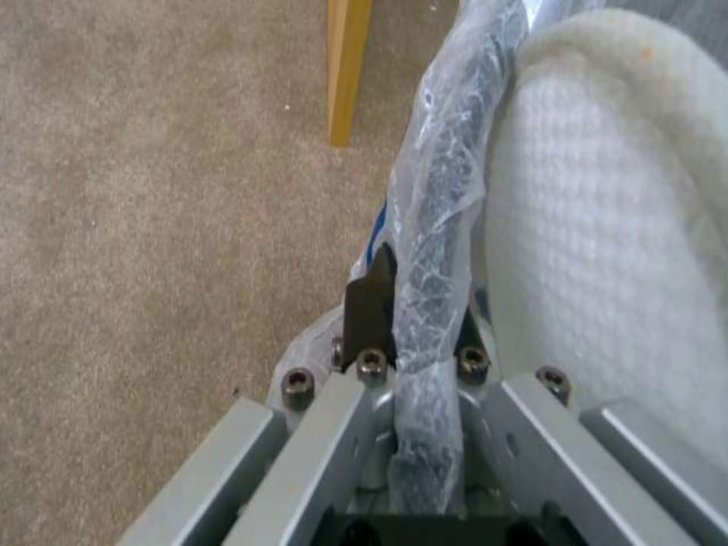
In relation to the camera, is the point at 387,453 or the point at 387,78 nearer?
the point at 387,453

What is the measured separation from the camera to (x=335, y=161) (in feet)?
1.540

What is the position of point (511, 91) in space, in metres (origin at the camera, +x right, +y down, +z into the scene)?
(0.049, -0.046, 0.123)

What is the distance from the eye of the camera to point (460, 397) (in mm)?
98

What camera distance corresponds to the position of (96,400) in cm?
31.1

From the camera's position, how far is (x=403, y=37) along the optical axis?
611mm

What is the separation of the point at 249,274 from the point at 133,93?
24.2cm

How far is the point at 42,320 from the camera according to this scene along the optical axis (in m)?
0.329

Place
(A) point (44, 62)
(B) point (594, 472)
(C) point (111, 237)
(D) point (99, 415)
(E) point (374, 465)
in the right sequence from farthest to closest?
(A) point (44, 62)
(C) point (111, 237)
(D) point (99, 415)
(E) point (374, 465)
(B) point (594, 472)

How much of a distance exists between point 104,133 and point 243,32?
0.219 metres

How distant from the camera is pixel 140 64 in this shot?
472mm

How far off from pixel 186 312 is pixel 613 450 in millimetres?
355

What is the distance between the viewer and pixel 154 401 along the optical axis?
319mm

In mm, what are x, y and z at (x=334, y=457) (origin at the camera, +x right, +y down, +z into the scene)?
(-6, 27, 74)

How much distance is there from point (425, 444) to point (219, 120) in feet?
1.475

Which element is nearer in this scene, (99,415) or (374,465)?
(374,465)

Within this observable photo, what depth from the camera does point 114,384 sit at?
319mm

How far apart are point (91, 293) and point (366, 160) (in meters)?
0.318

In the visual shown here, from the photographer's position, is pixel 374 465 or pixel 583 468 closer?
pixel 583 468

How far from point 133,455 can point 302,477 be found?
30.4 centimetres

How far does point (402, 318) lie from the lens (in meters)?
0.104

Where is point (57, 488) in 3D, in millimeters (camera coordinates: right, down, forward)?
(-236, 123, 282)

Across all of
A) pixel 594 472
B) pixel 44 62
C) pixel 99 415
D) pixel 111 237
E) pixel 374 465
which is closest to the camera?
pixel 594 472
